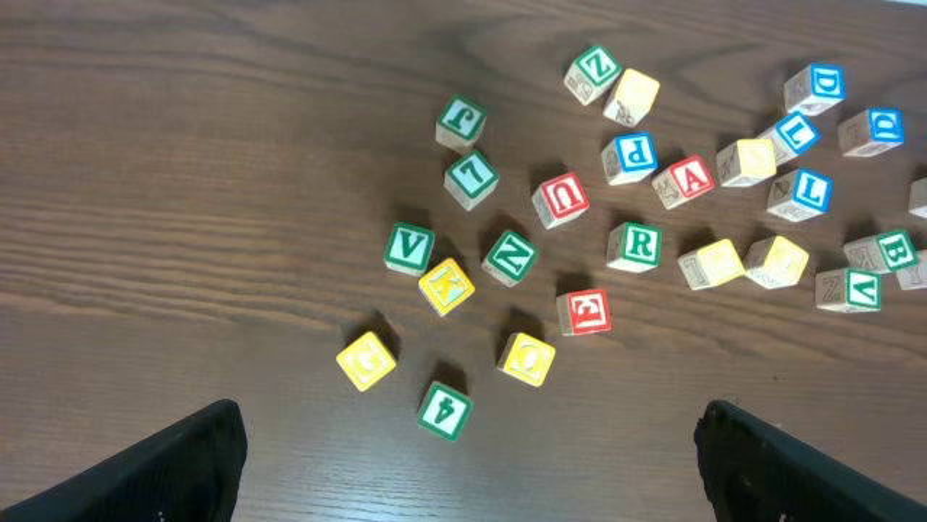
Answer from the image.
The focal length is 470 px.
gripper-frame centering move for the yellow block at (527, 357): right: 4 centimetres, down: 13 centimetres
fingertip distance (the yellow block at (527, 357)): 24 centimetres
